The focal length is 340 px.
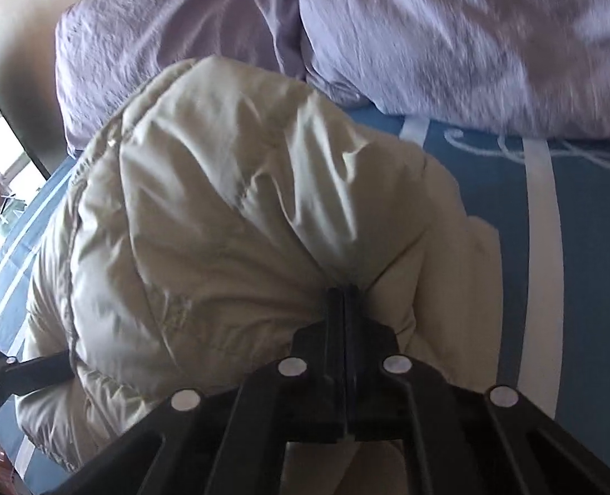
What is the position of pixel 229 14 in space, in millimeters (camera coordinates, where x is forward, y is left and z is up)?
(349, 104, 287)

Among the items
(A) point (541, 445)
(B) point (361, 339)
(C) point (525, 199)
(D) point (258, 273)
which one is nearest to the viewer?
(A) point (541, 445)

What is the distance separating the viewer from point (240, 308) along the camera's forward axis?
109 mm

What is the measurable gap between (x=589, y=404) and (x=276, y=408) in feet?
0.659

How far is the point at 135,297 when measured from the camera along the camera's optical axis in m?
0.107

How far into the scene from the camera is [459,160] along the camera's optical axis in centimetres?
29.4

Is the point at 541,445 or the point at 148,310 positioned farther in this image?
the point at 148,310

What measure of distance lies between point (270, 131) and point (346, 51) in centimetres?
25.5

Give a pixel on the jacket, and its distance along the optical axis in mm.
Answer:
(211, 209), 110 mm

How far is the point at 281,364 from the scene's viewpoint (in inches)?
3.23

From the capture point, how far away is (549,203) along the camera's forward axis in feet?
0.762

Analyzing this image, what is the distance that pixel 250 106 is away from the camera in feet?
0.381

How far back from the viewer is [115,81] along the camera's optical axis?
43.4cm

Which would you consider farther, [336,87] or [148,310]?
[336,87]

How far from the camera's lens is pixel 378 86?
32.3 cm

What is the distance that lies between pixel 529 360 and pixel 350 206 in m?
0.166

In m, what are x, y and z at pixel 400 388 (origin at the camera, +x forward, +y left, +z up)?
(0.072, -0.021, -0.033)

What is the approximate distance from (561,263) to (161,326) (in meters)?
0.253
